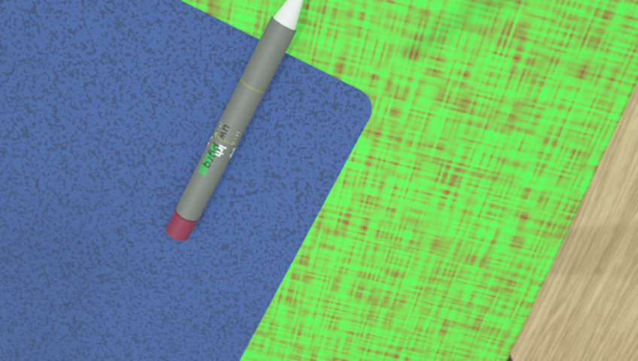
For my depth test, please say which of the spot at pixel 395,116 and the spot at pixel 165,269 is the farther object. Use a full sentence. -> Between the spot at pixel 395,116 and the spot at pixel 165,269, the more distant from the lens is the spot at pixel 165,269.
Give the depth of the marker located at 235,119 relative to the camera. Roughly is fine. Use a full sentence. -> From the viewpoint of this photo, the marker located at 235,119 is 9 inches away.
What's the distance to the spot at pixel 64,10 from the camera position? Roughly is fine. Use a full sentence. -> The estimated depth of the spot at pixel 64,10 from the camera is 9 inches.
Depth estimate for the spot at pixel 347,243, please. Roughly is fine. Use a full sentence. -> The distance between the lens and the spot at pixel 347,243 is 11 inches.
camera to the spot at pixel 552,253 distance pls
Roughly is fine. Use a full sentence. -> Looking through the camera, the spot at pixel 552,253 is about 10 inches away.
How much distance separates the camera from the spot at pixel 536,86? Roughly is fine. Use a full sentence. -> Looking through the camera, the spot at pixel 536,86 is about 9 inches away.
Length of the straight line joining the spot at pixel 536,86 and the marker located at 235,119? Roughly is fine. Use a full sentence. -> A straight line from the spot at pixel 536,86 to the marker located at 235,119 would be 5 inches long.
